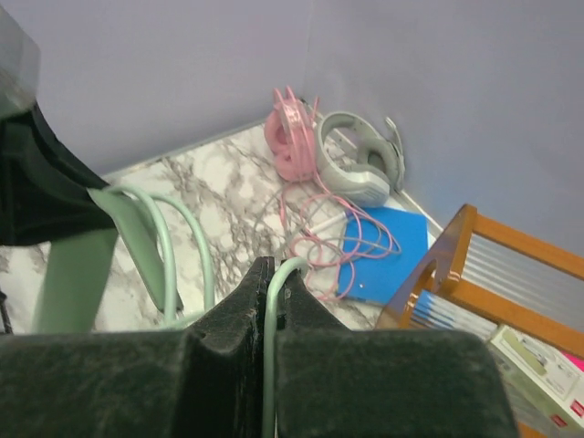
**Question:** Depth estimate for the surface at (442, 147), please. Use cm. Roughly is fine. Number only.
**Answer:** 64

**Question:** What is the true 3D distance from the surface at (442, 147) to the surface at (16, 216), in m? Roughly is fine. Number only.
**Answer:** 0.63

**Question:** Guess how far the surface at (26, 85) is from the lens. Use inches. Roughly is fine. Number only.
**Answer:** 6

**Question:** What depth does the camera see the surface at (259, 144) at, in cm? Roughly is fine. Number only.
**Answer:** 82

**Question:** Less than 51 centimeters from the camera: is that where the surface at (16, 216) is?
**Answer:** Yes

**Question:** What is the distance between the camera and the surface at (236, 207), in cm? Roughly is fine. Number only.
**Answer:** 71

